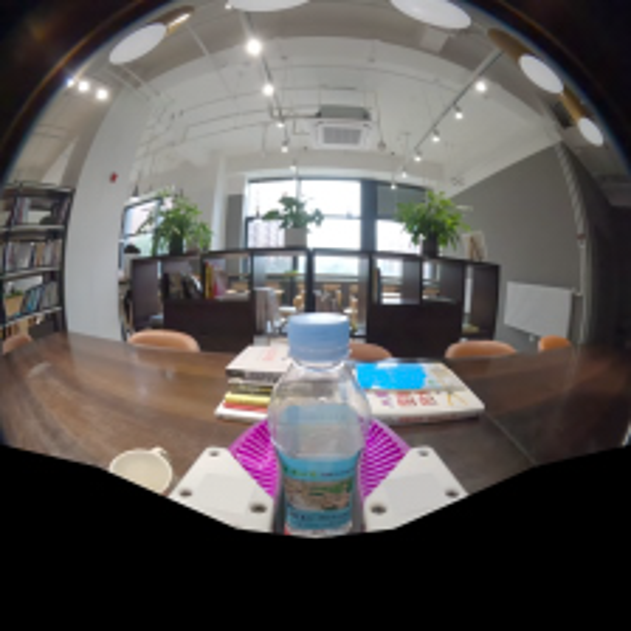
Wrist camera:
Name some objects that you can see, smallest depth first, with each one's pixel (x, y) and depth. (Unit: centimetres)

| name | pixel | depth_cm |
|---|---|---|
| white mug | [150, 469] | 17.3 |
| book | [266, 364] | 53.5 |
| orange chair | [367, 353] | 84.2 |
| orange chair | [466, 347] | 84.6 |
| orange chair | [156, 339] | 88.6 |
| green potted plant | [435, 221] | 157.8 |
| green potted plant | [178, 226] | 158.4 |
| green potted plant | [291, 212] | 171.4 |
| ceiling air conditioner | [333, 128] | 272.2 |

